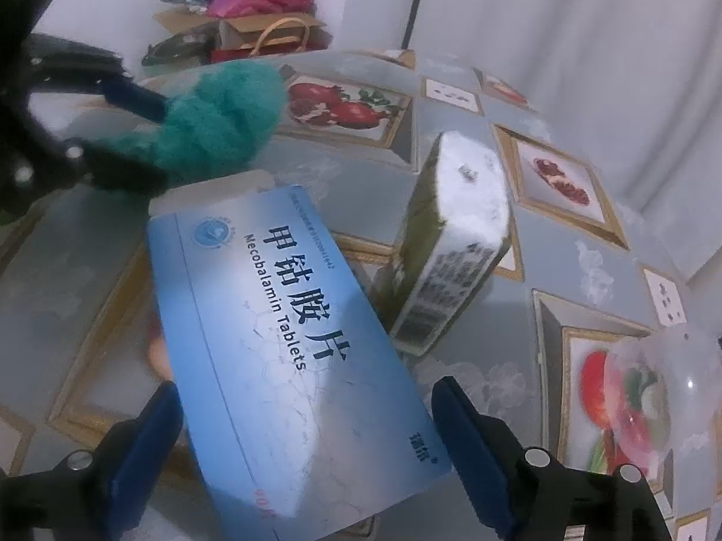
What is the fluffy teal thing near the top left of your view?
It is a soft, fuzzy teal object that is lying on the table.
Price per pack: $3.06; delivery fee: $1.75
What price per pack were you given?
$3.06
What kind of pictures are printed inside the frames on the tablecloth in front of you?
Fruit and vegetables
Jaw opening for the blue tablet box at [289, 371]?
69 mm
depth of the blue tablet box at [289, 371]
109 mm
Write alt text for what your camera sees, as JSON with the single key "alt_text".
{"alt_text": "A blue medicine box between dark gripper fingers above a patterned tablecloth, with a small white-topped box and a fluffy teal object nearby."}
